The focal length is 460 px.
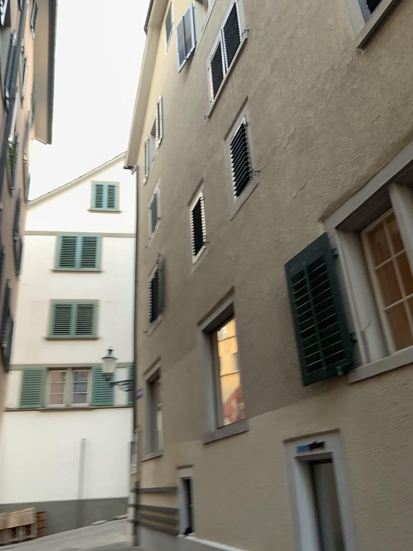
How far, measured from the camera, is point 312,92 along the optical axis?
4906mm

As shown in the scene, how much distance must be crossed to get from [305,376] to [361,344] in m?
0.78

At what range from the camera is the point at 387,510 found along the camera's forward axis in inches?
139

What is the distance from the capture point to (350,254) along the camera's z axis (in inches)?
177

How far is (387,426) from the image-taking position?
362cm

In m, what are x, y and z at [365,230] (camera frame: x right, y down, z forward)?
(1.62, -0.45, 4.72)

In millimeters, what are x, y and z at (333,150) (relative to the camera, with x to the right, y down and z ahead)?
(1261, -1233, 4621)

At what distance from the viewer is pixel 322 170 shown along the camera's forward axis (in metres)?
4.76

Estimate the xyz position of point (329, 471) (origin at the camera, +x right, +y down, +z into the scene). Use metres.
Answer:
(1.13, 1.84, 4.30)

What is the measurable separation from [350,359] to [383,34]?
9.55 feet

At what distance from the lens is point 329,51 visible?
467 centimetres

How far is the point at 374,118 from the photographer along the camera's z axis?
4.11 meters

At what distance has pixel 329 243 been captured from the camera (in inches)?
180

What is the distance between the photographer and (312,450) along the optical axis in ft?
15.0
